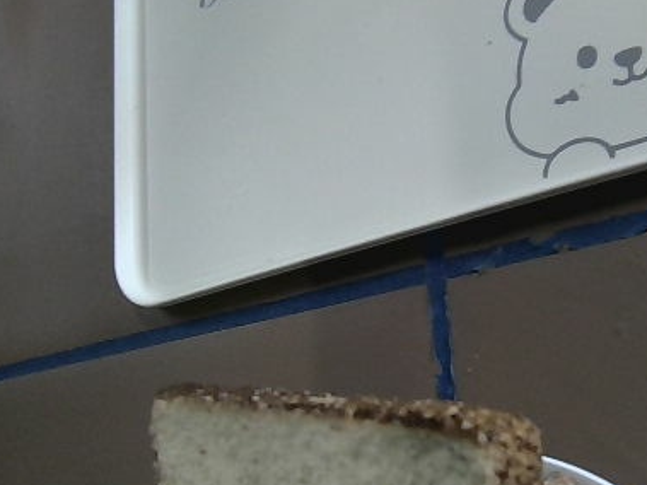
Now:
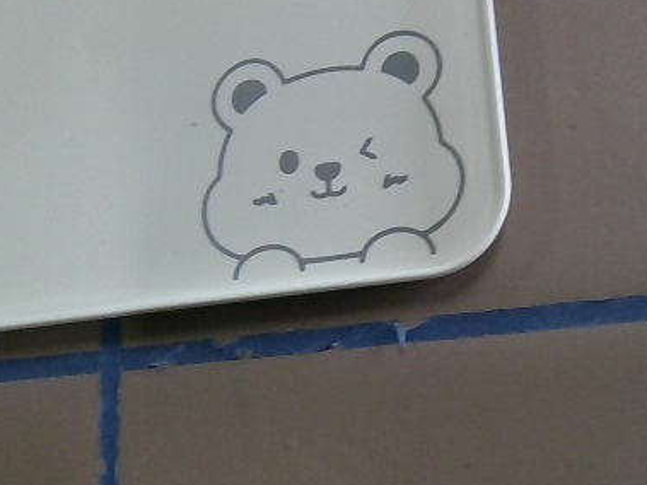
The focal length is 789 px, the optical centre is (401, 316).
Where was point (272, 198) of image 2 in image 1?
[573, 95]
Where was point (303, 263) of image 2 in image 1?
[612, 150]
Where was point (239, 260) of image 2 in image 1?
[547, 159]
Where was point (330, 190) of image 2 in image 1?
[633, 75]
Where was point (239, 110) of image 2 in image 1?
[531, 19]
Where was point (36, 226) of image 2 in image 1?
[358, 163]
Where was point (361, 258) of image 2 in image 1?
out of view
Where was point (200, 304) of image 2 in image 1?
[515, 204]
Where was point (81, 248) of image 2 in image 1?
[399, 175]
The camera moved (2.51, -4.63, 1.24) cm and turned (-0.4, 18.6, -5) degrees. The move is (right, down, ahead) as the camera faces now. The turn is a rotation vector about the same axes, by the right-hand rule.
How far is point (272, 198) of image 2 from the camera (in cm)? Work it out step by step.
Same point in image 1: (573, 95)
Lens distortion: small
With the camera's turn undone = (573, 95) rotated by (0.4, -18.6, 5) degrees = (333, 98)
Shift in y = 98 - 198 = -100 px
Pixels from centre = 98 - 316 = -218 px
Depth = (focal length · move down - pixels from centre · move ahead) / shift = (789 · (-4.63) - (-218) · 1.24) / (-100) = (-3653.07 - (-270.32)) / (-100) = -3382.75 / (-100) = 33.8 cm
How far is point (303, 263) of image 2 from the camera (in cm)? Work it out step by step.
Same point in image 1: (612, 150)
Lens distortion: small
With the camera's turn undone = (612, 150) rotated by (0.4, -18.6, 5) degrees = (365, 157)
Shift in y = 157 - 263 = -106 px
Pixels from centre = 157 - 316 = -159 px
Depth = (focal length · move down - pixels from centre · move ahead) / shift = (789 · (-4.63) - (-159) · 1.24) / (-106) = (-3653.07 - (-197.16)) / (-106) = -3455.91 / (-106) = 32.6 cm
